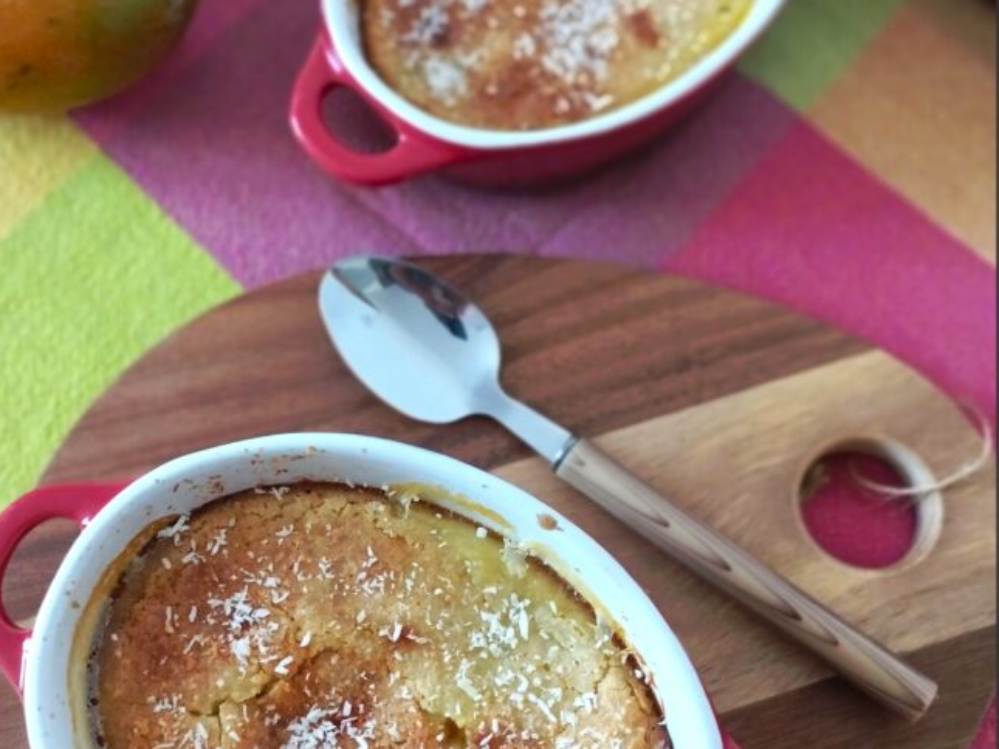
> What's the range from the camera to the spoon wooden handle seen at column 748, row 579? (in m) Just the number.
0.402
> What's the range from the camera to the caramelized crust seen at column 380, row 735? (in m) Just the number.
0.381
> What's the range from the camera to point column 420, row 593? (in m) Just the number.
0.387
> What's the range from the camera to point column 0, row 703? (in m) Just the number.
0.406
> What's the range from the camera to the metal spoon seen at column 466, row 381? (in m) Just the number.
0.423
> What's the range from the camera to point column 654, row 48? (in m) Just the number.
0.459
